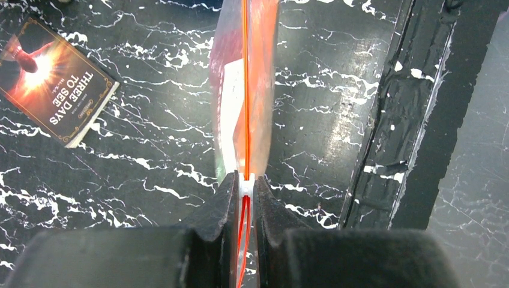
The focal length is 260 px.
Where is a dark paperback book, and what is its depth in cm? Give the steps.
Location: (57, 87)
Edges: (25, 114), (77, 50)
Size in the image = sqrt((77 - 25)^2 + (114 - 50)^2) = 82 px
Real size: about 14.3 cm
Distance from the camera = focal length * real size / size in the image = 260 * 14.3 / 82 = 45.3 cm
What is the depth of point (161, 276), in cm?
3.4
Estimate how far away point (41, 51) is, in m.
0.452
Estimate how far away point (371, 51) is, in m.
0.400
